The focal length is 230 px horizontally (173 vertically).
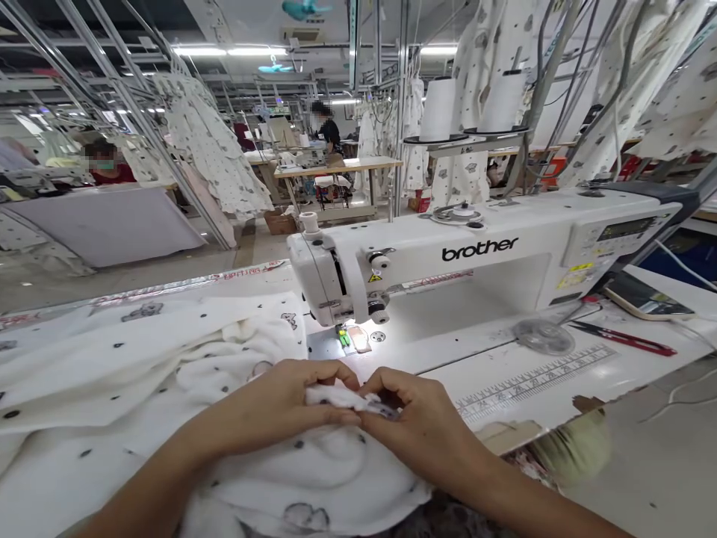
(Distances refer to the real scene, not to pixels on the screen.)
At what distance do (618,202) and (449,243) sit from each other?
0.779 ft

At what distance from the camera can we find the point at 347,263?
0.548 ft

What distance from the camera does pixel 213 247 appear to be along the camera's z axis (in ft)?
7.63

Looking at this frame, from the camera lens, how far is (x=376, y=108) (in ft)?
7.20

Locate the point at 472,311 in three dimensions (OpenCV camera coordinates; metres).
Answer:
(0.187, 0.092, 0.380)

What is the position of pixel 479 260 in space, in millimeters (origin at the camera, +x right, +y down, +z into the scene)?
(130, -12, 248)

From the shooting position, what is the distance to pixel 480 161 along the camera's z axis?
0.97m

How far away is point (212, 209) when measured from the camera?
2111 millimetres

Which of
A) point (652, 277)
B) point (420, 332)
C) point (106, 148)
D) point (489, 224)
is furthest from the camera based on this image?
point (106, 148)

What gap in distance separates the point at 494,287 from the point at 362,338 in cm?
27.0

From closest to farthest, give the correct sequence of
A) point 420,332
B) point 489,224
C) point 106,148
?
1. point 489,224
2. point 420,332
3. point 106,148

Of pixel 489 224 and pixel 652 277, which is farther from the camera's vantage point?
pixel 652 277

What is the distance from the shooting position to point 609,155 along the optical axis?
1.30 metres

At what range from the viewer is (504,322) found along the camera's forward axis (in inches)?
14.02

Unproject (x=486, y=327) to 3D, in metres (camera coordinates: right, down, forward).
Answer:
(0.194, 0.117, 0.352)

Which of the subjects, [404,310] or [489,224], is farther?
[404,310]

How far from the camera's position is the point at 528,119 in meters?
0.45

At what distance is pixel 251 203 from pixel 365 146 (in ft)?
4.63

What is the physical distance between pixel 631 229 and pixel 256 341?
0.52 m

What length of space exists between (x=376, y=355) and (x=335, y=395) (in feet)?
0.40

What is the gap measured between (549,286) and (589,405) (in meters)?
0.19

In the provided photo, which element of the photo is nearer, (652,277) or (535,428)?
(535,428)

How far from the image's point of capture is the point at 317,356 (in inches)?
13.19
